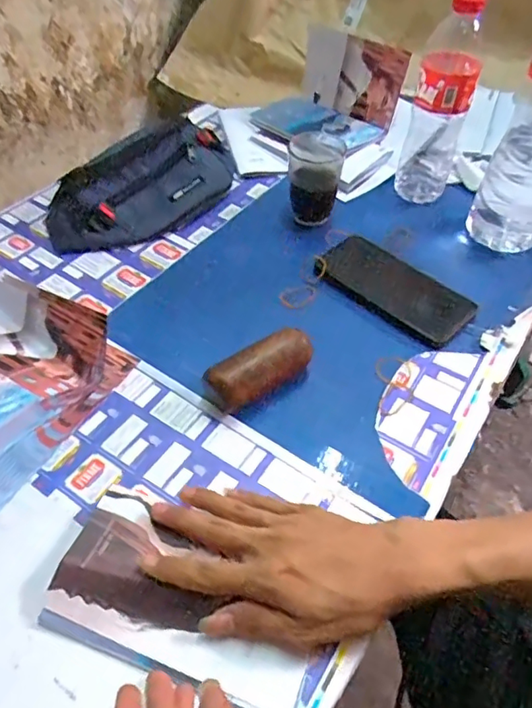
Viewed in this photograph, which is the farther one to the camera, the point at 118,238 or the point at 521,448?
the point at 521,448

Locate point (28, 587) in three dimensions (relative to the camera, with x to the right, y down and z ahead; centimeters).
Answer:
(-16.6, 16.4, 36.5)

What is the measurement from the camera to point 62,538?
386 mm

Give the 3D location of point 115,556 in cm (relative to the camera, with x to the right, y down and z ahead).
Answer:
(-10.4, 14.0, 36.1)

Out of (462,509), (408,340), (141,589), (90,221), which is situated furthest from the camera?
(462,509)

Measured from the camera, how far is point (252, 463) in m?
0.431

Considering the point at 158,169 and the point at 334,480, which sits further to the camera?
the point at 158,169

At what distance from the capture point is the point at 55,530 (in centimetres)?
39.0

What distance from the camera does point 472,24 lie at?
52.7cm

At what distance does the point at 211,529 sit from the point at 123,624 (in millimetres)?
82

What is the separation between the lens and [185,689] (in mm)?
319

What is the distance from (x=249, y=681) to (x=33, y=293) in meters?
0.381

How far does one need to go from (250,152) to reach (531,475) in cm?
106.3

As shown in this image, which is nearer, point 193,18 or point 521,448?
point 193,18

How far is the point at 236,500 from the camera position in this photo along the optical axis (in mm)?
390

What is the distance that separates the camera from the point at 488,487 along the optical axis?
1.267m

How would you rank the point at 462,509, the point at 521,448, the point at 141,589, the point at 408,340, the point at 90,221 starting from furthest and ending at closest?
the point at 521,448
the point at 462,509
the point at 90,221
the point at 408,340
the point at 141,589

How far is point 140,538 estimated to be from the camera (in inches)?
14.69

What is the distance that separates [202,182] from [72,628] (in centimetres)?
51.1

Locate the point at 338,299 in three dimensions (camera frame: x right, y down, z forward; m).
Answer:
(0.076, -0.058, 0.551)

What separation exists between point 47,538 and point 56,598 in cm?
5.1

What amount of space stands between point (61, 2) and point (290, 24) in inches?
14.17

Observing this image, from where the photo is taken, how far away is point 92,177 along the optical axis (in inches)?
23.30
